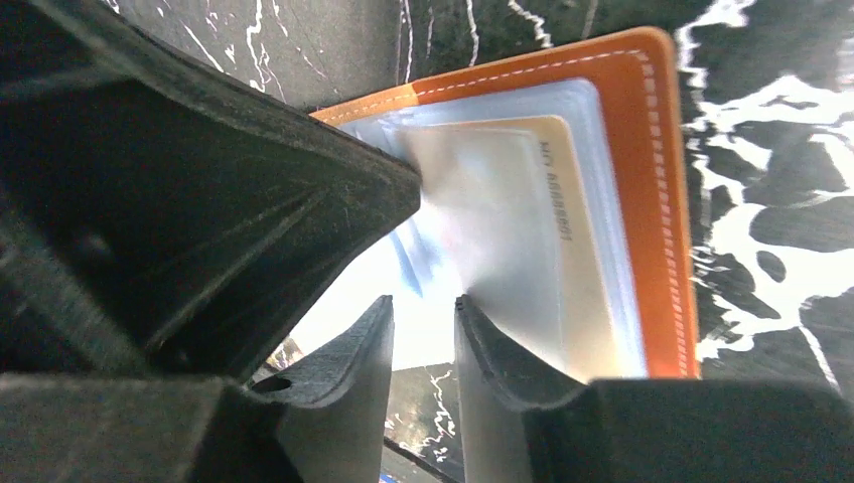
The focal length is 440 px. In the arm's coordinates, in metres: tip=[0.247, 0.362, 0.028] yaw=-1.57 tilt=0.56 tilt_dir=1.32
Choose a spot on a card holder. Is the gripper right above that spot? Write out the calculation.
Card holder: at (620, 62)
Going straight down, the gripper lands at: (432, 288)
Error right in the image ≈ 0.040 m
Error up in the image ≈ 0.086 m
Image right, in the arm's axes = (cos(yaw), sin(yaw)) = (cos(-1.57), sin(-1.57)) = (0.001, -1.000)
Image up, in the arm's axes = (-sin(yaw), cos(yaw)) = (1.000, 0.001)
Move = error right × image right + error up × image up = 0.040 × (0.001, -1.000) + 0.086 × (1.000, 0.001) = (0.086, -0.040) m
Goal = tip + move = (0.247, 0.362) + (0.086, -0.040) = (0.333, 0.322) m
Distance to move = √(0.086² + (-0.040)²) = 0.095 m
Lined up (within 0.02 m)? 0.095 ≥ 0.02, so no
